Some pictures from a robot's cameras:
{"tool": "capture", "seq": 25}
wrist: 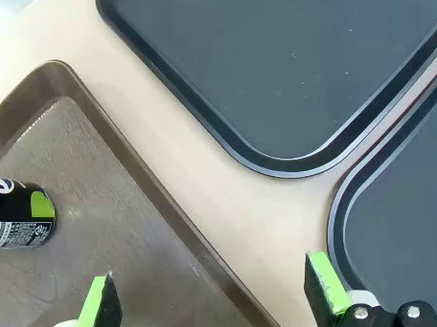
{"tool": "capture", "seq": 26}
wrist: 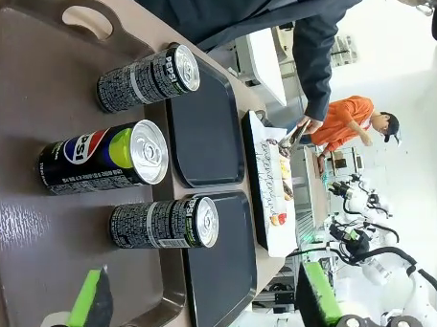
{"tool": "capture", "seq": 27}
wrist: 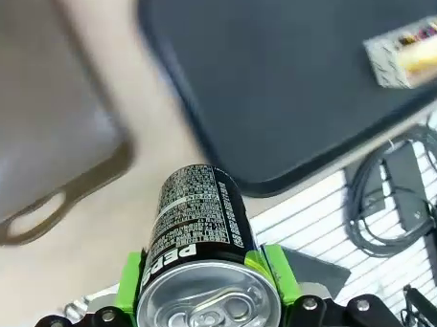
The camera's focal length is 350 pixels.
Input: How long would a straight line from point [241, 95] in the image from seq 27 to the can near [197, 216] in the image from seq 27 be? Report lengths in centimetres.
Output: 22.0
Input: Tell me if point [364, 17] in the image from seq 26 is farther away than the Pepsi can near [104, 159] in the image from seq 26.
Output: yes
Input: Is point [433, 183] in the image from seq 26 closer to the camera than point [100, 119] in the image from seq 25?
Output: no
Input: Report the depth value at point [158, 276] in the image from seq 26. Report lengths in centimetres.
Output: 45.4
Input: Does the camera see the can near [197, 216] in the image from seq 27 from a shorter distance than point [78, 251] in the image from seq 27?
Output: yes
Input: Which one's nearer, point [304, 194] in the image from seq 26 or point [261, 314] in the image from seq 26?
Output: point [261, 314] in the image from seq 26
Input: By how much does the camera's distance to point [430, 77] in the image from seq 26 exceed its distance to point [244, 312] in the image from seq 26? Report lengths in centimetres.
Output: 251.9
